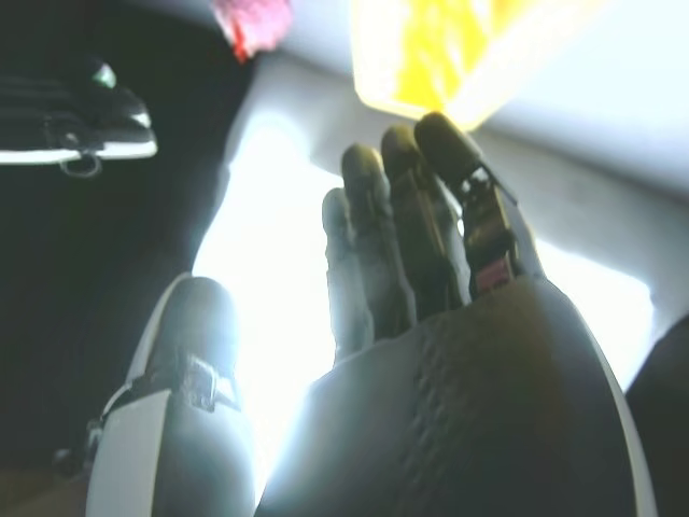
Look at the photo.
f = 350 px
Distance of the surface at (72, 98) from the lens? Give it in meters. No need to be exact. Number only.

0.19

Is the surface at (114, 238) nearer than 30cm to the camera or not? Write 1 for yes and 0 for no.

0

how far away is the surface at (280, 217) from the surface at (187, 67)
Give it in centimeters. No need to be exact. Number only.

26

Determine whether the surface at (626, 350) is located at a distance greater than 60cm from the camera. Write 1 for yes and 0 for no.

0

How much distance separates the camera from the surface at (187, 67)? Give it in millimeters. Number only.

495

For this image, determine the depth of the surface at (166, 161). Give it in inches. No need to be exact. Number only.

19

